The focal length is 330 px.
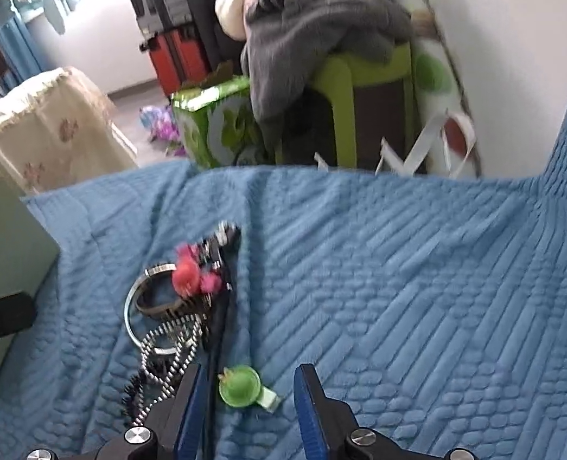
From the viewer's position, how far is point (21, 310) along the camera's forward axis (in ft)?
0.38

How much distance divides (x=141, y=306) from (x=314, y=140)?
0.60m

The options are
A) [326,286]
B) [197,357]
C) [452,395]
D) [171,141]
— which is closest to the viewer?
[452,395]

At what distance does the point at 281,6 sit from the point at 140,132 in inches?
45.83

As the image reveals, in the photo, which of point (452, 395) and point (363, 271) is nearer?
point (452, 395)

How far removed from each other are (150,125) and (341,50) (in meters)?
1.07

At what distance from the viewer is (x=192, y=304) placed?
0.21 meters

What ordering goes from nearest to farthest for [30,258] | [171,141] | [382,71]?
1. [30,258]
2. [382,71]
3. [171,141]

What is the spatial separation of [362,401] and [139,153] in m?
1.37

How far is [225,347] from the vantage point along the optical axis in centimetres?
18.9

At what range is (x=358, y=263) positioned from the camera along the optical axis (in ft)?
0.76

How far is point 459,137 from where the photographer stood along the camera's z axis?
545 millimetres

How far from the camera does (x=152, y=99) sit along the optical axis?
1823 mm

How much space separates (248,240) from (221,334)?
7.9 cm

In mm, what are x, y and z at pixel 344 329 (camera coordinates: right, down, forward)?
(38, 60, 198)

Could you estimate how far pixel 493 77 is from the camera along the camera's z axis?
17.26 inches

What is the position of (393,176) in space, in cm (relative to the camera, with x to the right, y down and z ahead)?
(10.3, -5.2, 29.8)

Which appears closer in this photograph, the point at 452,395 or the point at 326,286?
the point at 452,395

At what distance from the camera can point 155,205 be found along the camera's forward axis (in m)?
0.30

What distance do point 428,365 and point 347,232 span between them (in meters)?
0.12

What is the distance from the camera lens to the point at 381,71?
0.53m

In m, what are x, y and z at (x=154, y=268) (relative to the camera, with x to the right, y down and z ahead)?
(-0.092, 0.026, 0.225)

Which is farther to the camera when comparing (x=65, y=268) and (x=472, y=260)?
(x=65, y=268)
